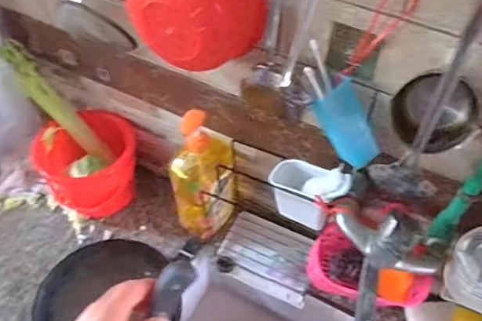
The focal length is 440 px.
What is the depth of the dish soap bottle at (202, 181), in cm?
81.6
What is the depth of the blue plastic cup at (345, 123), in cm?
60.5
